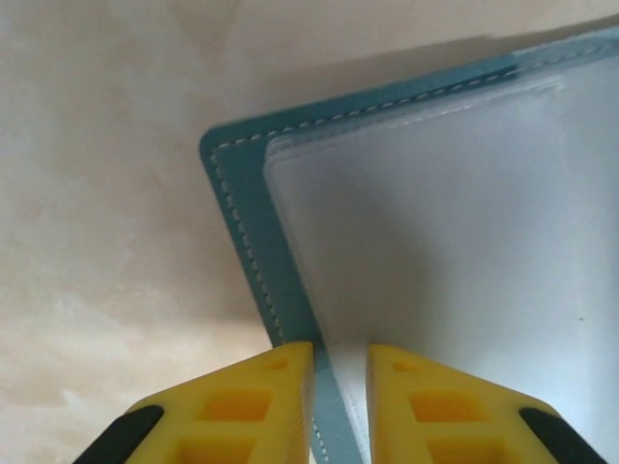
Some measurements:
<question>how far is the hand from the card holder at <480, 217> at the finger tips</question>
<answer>44 mm</answer>
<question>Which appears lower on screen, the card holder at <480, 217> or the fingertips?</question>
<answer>the fingertips</answer>
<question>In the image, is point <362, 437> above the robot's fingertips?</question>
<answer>no</answer>
